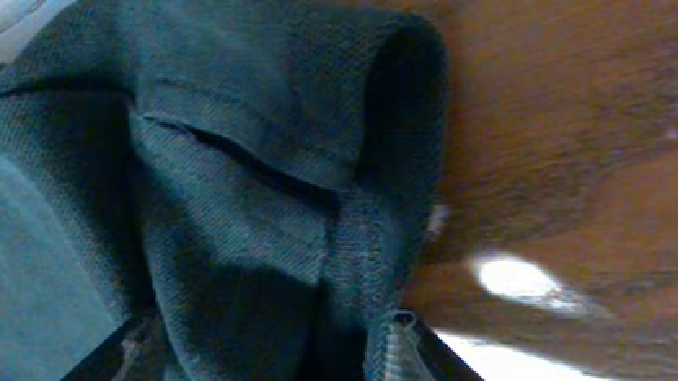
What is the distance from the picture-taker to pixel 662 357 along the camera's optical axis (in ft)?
0.29

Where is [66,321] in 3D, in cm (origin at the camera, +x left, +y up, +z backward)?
(7.9, -3.8, -14.6)

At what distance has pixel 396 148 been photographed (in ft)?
0.28

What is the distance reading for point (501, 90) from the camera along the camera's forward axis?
3.29 inches

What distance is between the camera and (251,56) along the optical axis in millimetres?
91

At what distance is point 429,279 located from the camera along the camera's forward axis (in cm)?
10.1

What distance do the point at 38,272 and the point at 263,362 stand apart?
7.9 cm

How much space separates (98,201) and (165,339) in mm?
31

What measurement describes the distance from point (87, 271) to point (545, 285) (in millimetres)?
86

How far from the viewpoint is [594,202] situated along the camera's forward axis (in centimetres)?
8.4

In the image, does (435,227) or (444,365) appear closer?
(444,365)

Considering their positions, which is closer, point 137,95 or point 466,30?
point 466,30

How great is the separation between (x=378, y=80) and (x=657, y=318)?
0.179ft

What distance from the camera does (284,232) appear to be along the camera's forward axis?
0.10 metres

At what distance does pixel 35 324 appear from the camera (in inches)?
5.94

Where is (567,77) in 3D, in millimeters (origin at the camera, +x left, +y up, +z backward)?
(-32, 16, -79)

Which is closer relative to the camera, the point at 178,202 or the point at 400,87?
the point at 400,87

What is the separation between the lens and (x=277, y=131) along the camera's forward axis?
0.09 m

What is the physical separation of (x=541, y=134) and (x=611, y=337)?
0.04 meters

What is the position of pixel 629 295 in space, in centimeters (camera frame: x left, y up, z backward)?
(-4.3, -1.6, -8.7)

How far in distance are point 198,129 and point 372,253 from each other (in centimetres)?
4.1
